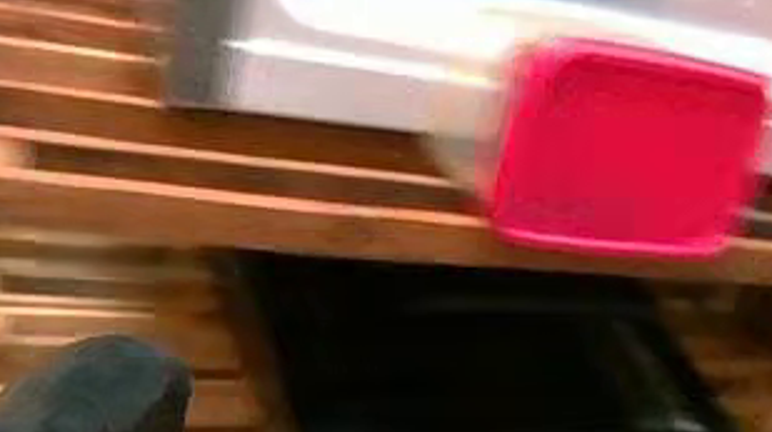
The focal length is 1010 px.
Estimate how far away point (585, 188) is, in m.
0.299
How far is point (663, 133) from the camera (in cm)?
29.9
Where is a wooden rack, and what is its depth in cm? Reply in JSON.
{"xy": [11, 173], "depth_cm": 25.7}
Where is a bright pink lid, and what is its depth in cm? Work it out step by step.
Pixel: (630, 143)
Edge pixels: (612, 253), (646, 51)
Size in pixels = √((646 − 612)² + (253 − 51)²) = 205 px
Real size ≈ 6.2 cm
Distance from the camera = focal length × real size ÷ size in pixels = 1010 × 6.2 ÷ 205 = 30.5 cm
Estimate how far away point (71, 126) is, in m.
0.312
